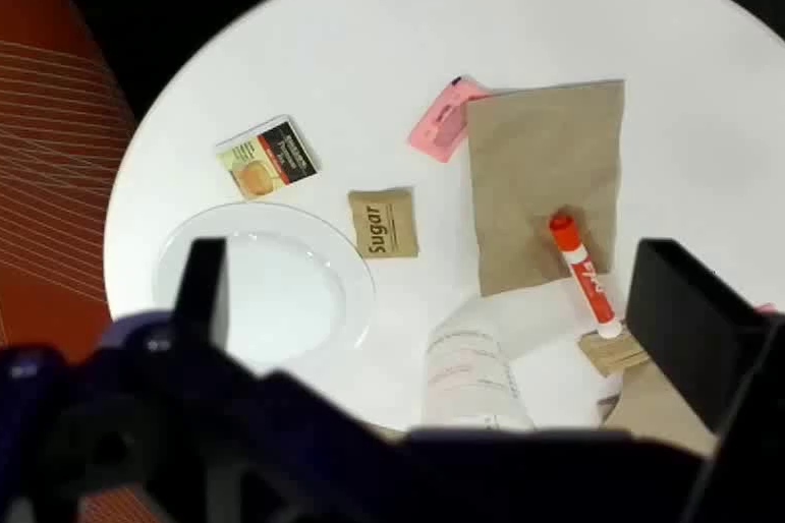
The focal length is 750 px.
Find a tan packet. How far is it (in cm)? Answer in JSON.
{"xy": [383, 208], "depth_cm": 57.4}
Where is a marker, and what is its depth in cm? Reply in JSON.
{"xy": [563, 228], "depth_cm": 55.2}
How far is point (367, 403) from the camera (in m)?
0.685
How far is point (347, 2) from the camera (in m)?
0.499
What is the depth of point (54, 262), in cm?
95.9
